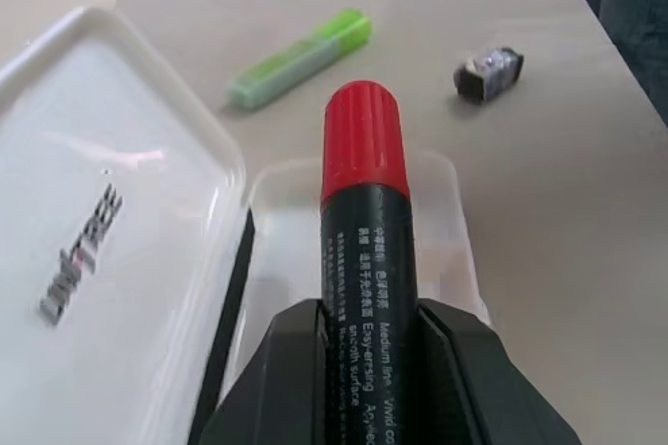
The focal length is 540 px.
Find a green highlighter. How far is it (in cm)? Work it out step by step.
Position in the image: (342, 33)
Edge pixels: (231, 103), (367, 18)
Size in the image = √((367 − 231)² + (103 − 18)²) = 160 px
True size ≈ 10.4 cm
Depth = focal length × true size ÷ size in the image = 540 × 10.4 ÷ 160 = 35.1 cm
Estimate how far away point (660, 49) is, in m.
0.925
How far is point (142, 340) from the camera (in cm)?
14.7
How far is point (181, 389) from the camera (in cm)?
15.3
